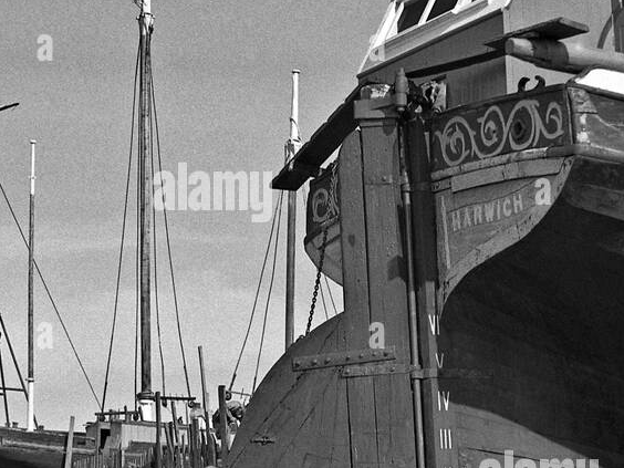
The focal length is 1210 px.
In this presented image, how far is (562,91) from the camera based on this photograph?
9.85 meters

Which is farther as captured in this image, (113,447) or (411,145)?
(113,447)

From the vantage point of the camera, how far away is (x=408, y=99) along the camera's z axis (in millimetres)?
11064

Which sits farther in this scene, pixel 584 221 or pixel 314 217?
pixel 314 217

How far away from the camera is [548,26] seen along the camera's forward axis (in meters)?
9.63

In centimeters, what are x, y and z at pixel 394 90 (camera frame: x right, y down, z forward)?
(74, -131, 1115)

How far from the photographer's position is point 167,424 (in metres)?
14.5

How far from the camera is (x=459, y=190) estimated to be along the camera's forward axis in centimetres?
1052

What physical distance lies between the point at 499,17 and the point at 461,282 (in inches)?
120

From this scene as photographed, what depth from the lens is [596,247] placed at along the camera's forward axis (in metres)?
10.1

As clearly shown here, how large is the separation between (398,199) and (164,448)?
5.24 metres

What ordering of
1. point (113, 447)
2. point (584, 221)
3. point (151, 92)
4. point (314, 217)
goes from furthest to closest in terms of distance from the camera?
point (151, 92) > point (113, 447) > point (314, 217) > point (584, 221)

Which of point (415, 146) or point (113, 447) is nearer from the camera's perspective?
point (415, 146)

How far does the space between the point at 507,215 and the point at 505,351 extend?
131 cm

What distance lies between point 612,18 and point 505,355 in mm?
3927

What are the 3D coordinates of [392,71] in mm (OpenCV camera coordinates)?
(894, -1828, 13792)

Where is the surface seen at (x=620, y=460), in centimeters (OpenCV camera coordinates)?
(271, 201, 1099)

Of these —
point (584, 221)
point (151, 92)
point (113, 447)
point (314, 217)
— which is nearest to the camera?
point (584, 221)

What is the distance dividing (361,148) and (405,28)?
11.5ft

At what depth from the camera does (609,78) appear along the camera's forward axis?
9909 mm

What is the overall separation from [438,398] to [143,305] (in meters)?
18.3

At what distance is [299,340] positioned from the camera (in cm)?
1178

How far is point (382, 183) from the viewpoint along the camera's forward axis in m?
11.0
